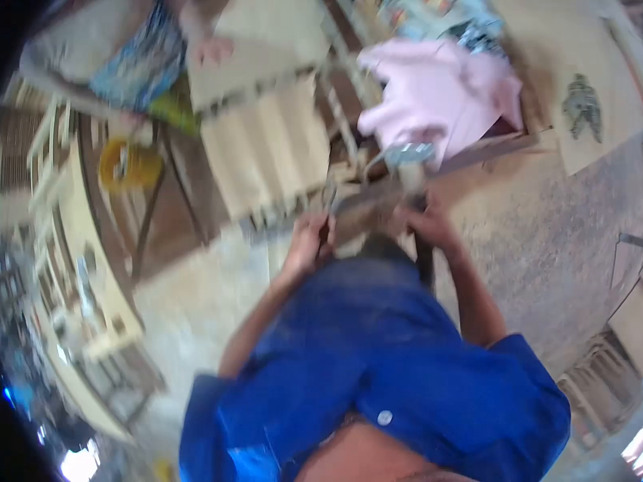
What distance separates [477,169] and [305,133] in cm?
118.6

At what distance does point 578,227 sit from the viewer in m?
1.222

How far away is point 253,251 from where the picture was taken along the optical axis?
4.469 feet

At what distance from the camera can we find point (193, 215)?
1.320 m

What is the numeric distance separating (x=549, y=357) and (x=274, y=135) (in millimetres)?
3315

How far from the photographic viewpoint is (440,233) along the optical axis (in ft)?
1.212

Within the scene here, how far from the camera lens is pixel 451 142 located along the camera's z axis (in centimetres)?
43.0

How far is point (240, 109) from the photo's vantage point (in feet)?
1.995

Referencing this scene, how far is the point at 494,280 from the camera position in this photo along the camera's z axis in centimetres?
136.9

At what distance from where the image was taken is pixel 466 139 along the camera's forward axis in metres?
0.446

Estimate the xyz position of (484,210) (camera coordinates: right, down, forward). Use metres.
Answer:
(1.005, -0.189, 1.288)

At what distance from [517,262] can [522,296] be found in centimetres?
31.3

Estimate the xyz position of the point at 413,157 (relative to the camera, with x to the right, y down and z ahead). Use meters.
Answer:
(0.140, -0.131, 0.350)

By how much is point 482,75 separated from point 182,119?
115.0 centimetres

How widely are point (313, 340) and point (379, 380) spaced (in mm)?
89

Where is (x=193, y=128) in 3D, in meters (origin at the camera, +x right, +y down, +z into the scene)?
(-0.675, -0.561, 1.047)

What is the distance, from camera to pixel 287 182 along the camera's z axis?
64.0 centimetres
